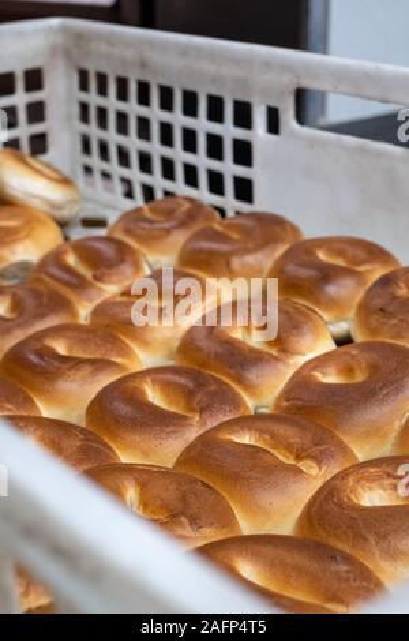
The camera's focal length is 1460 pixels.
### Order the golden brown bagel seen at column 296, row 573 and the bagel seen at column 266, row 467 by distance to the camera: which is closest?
the golden brown bagel

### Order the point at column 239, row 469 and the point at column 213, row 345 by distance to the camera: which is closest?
the point at column 239, row 469

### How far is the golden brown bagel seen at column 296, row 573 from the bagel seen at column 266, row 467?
5.2 inches

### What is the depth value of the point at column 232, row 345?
40.9 inches

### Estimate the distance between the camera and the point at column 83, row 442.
36.1 inches

